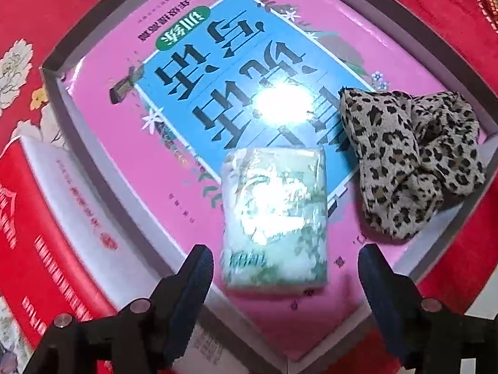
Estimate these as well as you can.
Question: Sliding the green-white packet seen at (x=273, y=189) away from the leopard-print scrunchie? Push it right or left, as the camera sees it?
A. left
B. right
Answer: A. left

Question: The arm sets a ruler down so it separates the leopard-print scrunchie from the green-white packet seen at (x=273, y=189). Which side of the ruler is the green-white packet seen at (x=273, y=189) on in the image, right or left?
A. right
B. left
Answer: B. left

